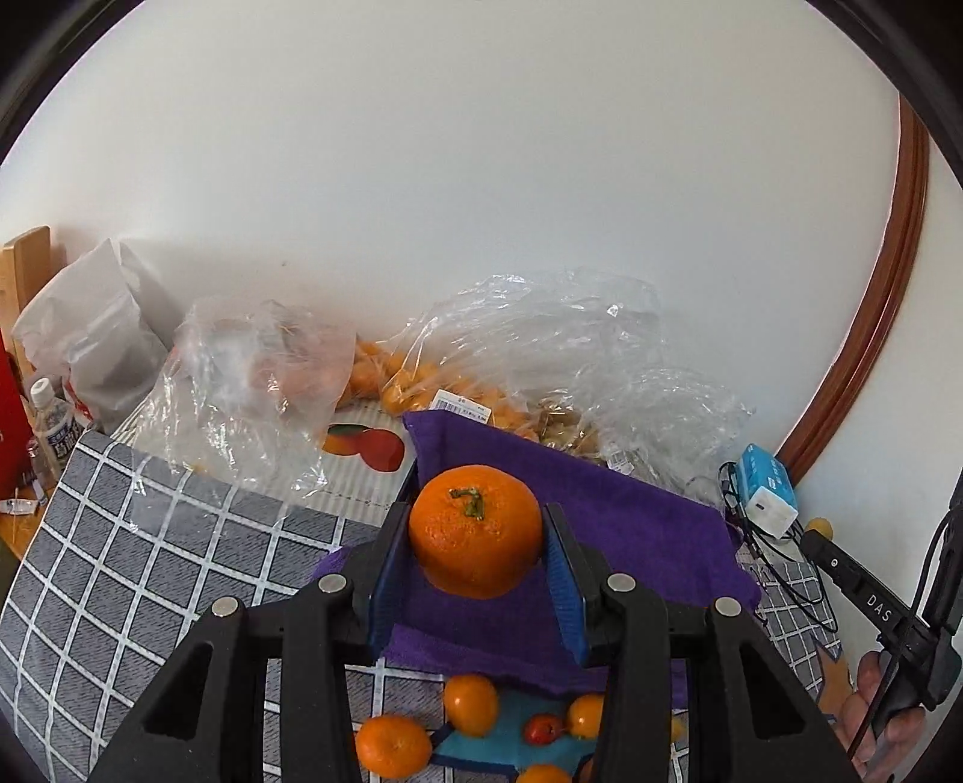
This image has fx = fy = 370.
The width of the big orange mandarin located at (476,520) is 3.9 cm.
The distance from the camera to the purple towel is 33.1 cm.
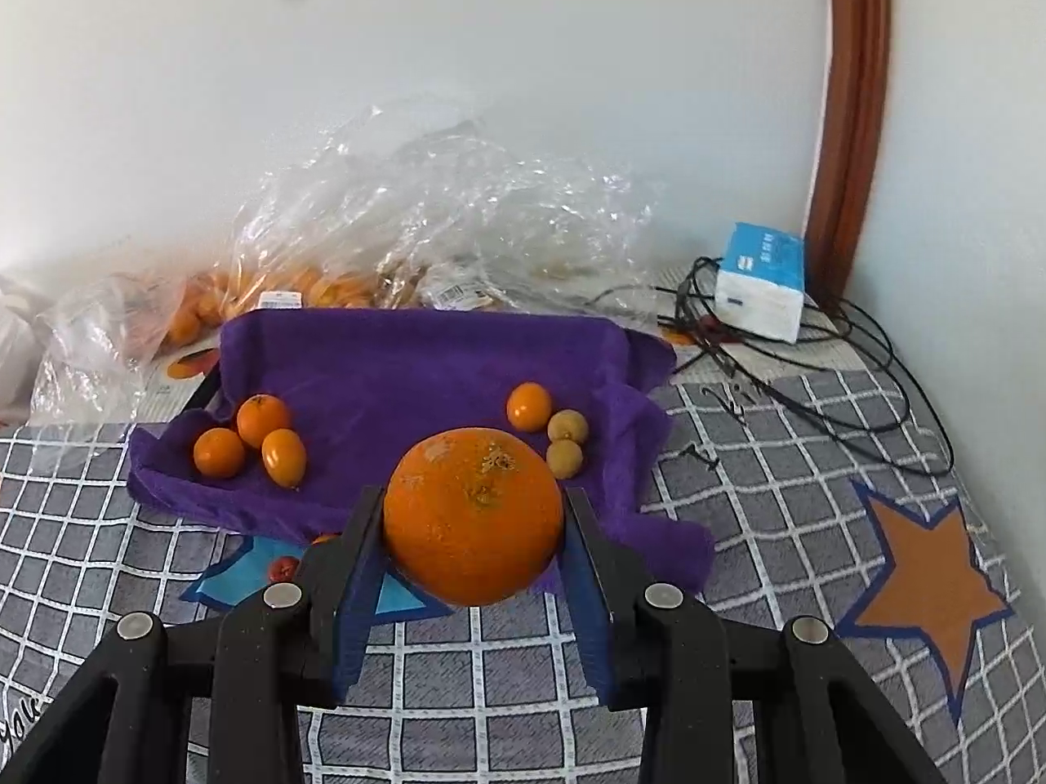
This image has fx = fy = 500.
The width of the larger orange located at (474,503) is 3.8 cm.
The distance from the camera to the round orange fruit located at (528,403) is 34.5 cm.
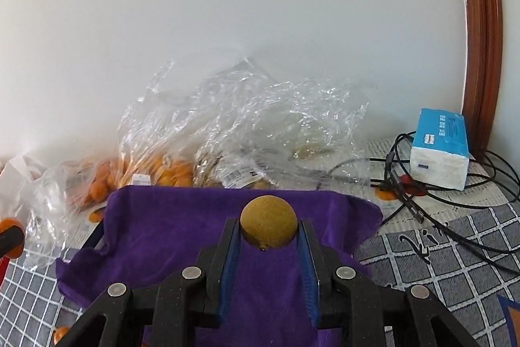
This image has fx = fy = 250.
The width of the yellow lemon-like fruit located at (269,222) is 2.7 cm.
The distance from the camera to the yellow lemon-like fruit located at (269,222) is 11.2 cm.
